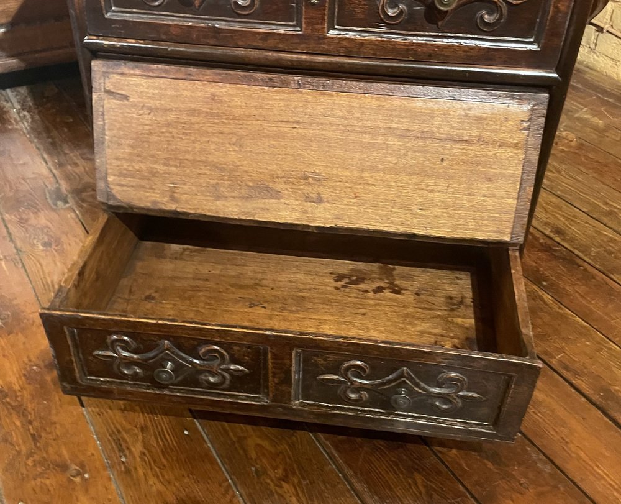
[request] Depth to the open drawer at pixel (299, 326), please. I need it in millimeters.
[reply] 1376
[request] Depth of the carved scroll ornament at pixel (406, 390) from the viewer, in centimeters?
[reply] 122.3
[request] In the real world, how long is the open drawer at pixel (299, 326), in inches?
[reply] 25.9
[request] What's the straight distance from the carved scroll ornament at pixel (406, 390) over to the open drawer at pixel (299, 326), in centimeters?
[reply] 22.0
